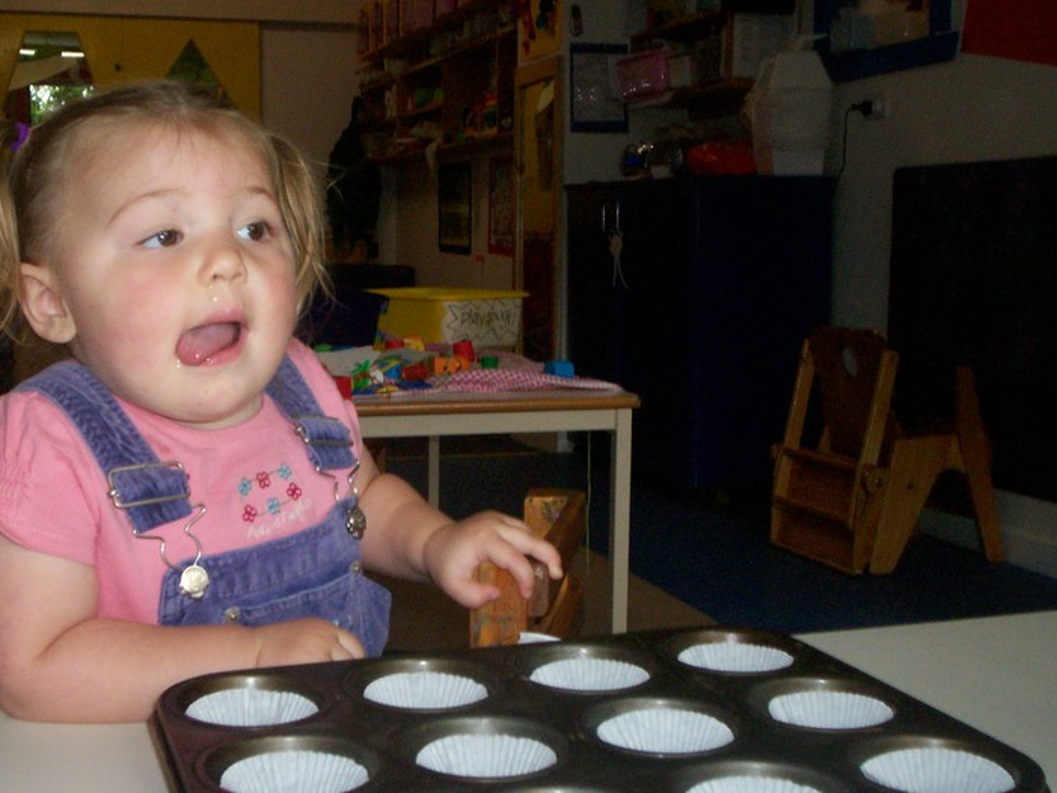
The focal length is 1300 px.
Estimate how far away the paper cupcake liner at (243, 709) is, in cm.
59.2
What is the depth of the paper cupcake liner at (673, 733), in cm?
57.2
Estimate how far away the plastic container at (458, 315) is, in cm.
267.4
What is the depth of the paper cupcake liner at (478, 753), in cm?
54.5
